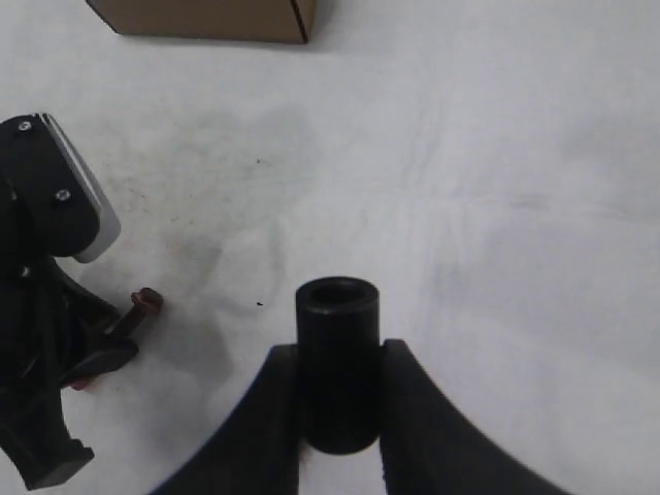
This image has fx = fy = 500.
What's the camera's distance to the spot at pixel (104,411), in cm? ~31.0 cm.
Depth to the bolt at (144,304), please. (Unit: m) ~0.305 m.
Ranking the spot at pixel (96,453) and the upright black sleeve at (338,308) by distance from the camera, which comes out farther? The spot at pixel (96,453).
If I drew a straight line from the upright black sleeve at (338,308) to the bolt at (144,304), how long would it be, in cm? ~23.7 cm.
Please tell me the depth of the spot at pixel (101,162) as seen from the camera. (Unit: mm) ~352 mm.
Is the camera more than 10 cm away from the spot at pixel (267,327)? Yep.
